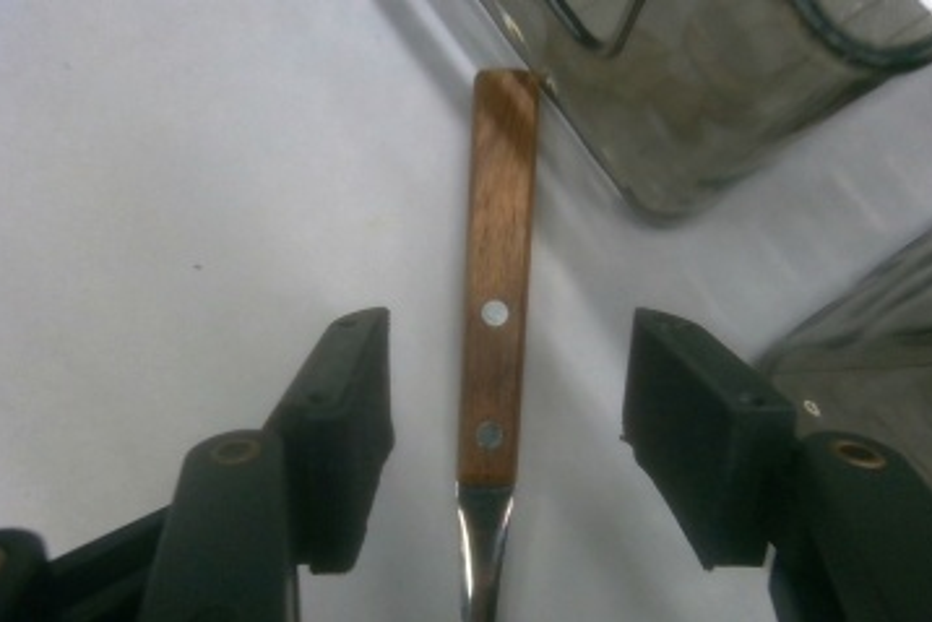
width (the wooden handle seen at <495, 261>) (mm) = 14
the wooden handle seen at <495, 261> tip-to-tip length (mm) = 99
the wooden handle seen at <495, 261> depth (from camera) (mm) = 134
